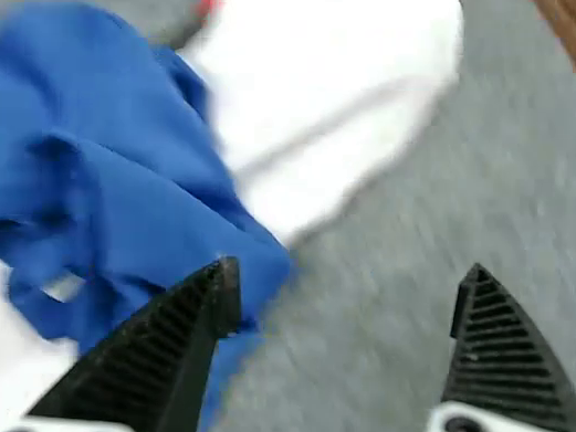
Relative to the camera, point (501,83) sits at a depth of 34.6 centimetres.
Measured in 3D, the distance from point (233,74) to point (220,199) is 8.4 centimetres.
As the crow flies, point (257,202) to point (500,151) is 16.7 centimetres.
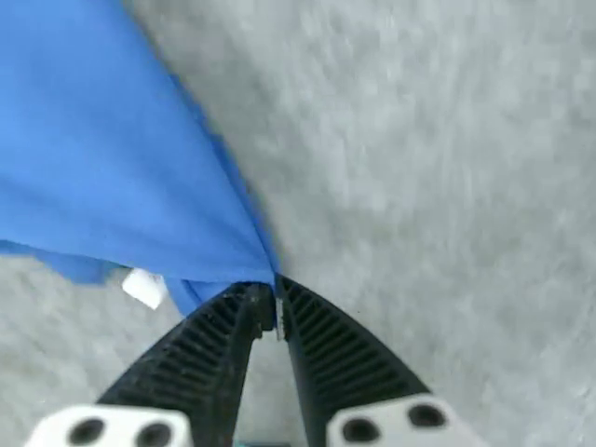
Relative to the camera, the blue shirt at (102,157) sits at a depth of 14.3 centimetres.
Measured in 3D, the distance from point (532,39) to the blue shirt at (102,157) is 15.4 centimetres.
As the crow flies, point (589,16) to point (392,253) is 11.0 centimetres.
